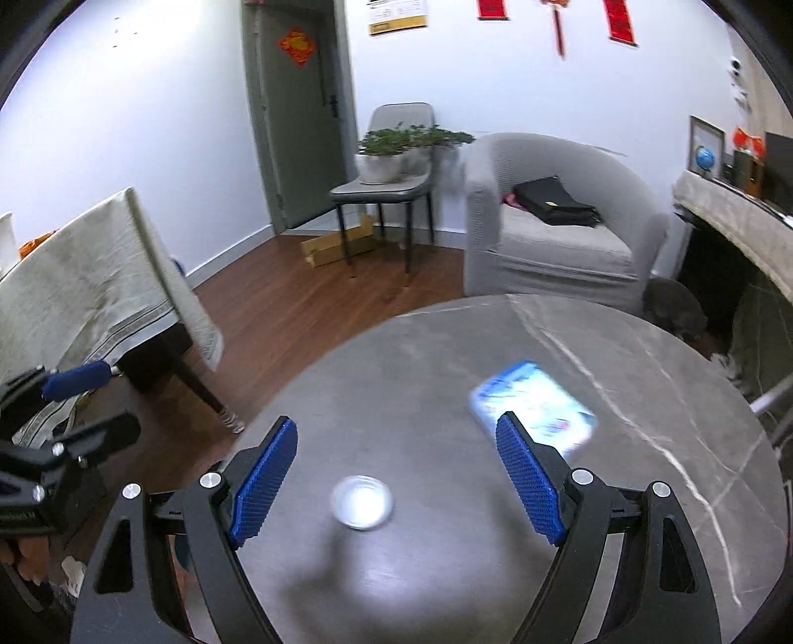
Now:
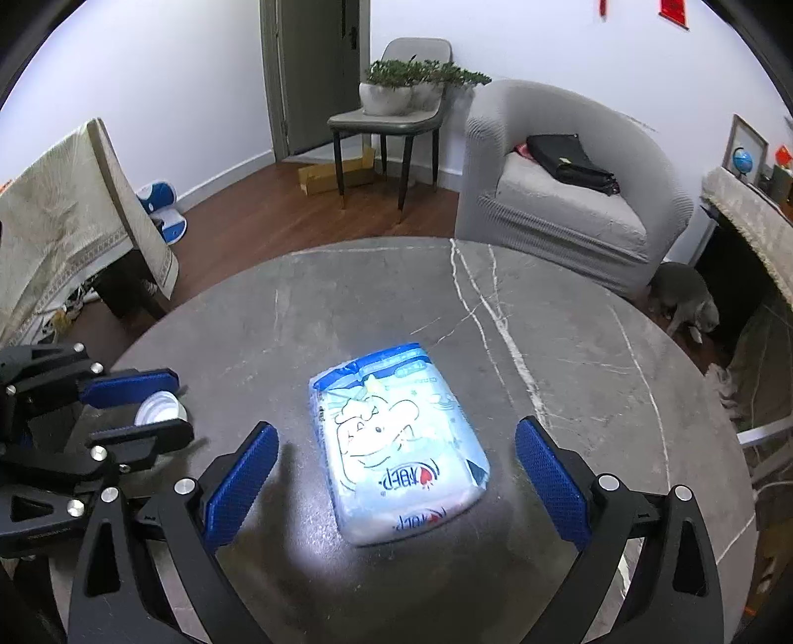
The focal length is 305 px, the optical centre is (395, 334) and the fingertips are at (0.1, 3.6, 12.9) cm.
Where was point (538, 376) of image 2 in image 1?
[606, 385]
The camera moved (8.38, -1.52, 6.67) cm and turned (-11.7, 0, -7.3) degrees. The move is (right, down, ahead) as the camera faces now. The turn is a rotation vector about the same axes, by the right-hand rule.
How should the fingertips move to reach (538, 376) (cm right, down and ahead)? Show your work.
In image 1: (606, 385)
Lens distortion: too large to triangulate
Estimated depth ≈ 14.7 cm
Right of the camera ≈ 7.5 cm
Down from the camera ≈ 2.2 cm
From the fingertips = (right, down, depth) - fingertips = (7.5, 2.2, 14.7) - (0.1, 3.6, 12.9) = (7.4, -1.4, 1.8) cm
Between the fingers? no
